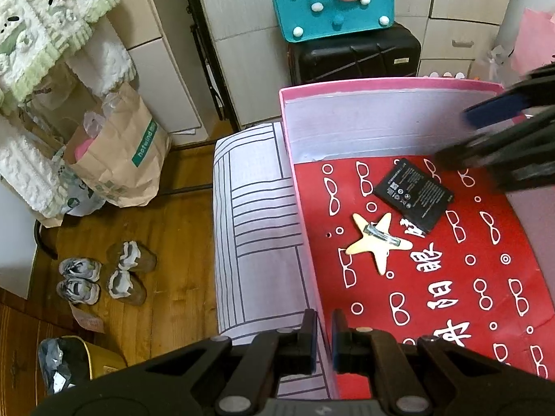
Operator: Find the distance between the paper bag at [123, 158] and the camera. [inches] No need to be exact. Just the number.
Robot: 28
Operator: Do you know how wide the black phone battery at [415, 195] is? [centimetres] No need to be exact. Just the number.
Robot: 6
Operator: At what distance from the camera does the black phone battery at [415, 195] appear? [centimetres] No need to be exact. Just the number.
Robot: 26
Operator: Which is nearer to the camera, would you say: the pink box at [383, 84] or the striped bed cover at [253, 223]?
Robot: pink box
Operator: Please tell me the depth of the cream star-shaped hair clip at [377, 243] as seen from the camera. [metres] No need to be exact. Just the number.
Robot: 0.25
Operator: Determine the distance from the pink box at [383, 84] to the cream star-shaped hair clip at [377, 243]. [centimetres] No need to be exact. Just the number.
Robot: 13
